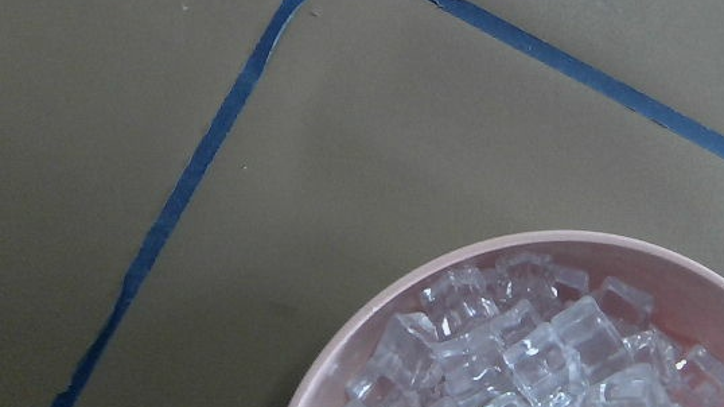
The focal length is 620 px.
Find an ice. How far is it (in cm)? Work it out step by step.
Location: (545, 368)
Edge pixels: (524, 338), (570, 401)
Span in pixels = sqrt((570 - 524)^2 + (401 - 338)^2) = 78 px
Real span: about 2.9 cm
Depth = focal length * real span / span in pixels = 620 * 2.9 / 78 = 23.1 cm
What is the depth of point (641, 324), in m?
0.26
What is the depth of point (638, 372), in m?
0.24
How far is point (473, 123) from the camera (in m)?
0.31
